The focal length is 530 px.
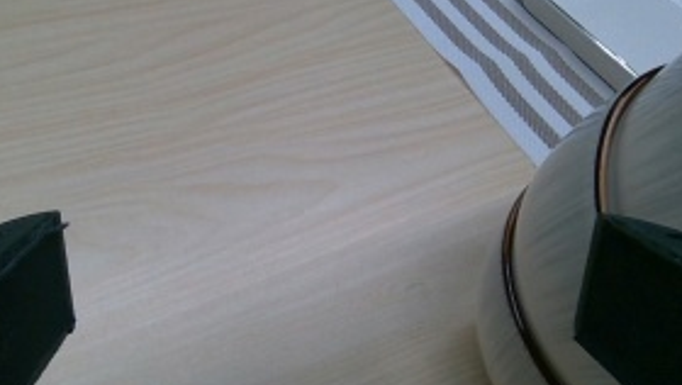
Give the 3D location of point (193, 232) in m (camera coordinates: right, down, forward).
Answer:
(-0.063, 0.017, 0.219)

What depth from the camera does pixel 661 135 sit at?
0.382 ft

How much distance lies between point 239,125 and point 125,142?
0.056 m

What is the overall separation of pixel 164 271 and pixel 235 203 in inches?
1.74

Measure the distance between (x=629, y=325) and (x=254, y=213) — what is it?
6.61 inches

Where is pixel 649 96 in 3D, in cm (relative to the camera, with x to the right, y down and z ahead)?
(6.8, -2.1, 12.8)

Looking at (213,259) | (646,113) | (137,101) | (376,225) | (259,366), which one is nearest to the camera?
(646,113)

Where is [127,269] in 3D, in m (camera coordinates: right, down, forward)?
(-0.086, 0.031, 0.203)

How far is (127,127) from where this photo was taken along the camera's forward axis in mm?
248

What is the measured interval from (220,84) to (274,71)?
1.22 inches

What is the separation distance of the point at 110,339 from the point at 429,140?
6.98 inches

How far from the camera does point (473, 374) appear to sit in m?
0.204

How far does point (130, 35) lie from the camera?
29.1 centimetres

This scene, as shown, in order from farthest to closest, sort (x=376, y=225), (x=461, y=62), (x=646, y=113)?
(x=461, y=62), (x=376, y=225), (x=646, y=113)

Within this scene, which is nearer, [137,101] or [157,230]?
[157,230]

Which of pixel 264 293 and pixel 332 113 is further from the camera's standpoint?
pixel 332 113

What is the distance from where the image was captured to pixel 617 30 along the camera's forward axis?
0.363m

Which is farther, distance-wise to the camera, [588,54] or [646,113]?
[588,54]

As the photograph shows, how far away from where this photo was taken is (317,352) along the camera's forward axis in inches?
7.78

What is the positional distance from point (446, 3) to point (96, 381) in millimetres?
304

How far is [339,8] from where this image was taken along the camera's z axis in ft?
1.104

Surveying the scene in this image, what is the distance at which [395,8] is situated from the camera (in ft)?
1.133

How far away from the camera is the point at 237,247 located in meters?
0.219
